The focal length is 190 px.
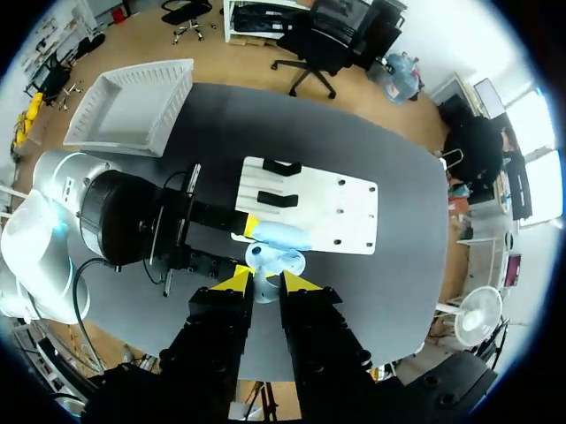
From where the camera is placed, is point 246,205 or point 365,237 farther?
point 365,237

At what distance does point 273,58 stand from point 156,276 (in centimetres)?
182.6

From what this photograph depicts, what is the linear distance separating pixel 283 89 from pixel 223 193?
4.259 ft

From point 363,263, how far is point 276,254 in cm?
29.3

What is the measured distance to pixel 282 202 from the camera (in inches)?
12.69

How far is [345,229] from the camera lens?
353mm

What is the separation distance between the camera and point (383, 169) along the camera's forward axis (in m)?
0.40

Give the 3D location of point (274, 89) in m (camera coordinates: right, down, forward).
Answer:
(0.016, -0.904, 1.258)

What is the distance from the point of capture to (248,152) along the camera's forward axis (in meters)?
0.36

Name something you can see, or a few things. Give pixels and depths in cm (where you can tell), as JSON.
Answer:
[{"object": "small pale earbud", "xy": [263, 286]}, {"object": "open case", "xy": [281, 237], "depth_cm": 14.5}]

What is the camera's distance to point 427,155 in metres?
0.44

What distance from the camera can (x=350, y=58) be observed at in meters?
0.93

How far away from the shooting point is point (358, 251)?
0.35 meters

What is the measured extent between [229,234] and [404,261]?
41.8 cm

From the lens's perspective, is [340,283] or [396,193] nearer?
[340,283]

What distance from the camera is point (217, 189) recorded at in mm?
338

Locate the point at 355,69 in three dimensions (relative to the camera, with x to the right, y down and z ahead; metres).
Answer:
(0.880, -1.457, 1.458)

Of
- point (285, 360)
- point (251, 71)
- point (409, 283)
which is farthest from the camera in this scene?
point (251, 71)
